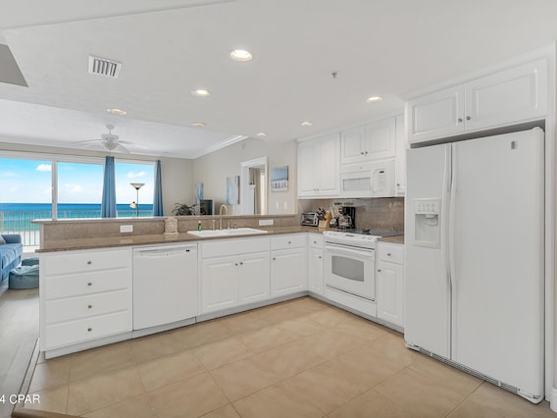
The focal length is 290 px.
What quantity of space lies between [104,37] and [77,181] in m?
6.59

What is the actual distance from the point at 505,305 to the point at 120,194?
818 cm

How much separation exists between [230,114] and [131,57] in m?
1.35

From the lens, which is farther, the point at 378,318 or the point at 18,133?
the point at 18,133

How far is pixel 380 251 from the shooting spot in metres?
2.92

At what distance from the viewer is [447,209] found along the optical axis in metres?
2.20

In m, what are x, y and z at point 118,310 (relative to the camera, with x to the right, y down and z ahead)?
(-1.43, 0.91, 2.62)

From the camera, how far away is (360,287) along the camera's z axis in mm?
3137

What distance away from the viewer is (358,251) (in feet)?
10.3

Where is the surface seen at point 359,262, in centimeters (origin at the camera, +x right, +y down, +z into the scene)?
(89, 58, 315)

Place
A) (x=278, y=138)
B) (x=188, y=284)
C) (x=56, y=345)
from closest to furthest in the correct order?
1. (x=56, y=345)
2. (x=188, y=284)
3. (x=278, y=138)

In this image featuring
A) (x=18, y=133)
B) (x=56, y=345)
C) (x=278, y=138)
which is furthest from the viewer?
(x=18, y=133)

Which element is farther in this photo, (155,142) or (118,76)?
(155,142)

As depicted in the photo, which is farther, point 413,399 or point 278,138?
point 278,138

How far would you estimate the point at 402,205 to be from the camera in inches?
136

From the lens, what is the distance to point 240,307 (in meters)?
3.41

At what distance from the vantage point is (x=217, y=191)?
7.20 metres

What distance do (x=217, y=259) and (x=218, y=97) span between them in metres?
1.66

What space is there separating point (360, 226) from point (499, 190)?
2.05m

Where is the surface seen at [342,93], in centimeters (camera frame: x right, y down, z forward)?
(59, -106, 266)

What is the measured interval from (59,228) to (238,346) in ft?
6.71

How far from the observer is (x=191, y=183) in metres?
8.72

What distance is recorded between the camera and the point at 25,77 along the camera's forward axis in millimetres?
2346
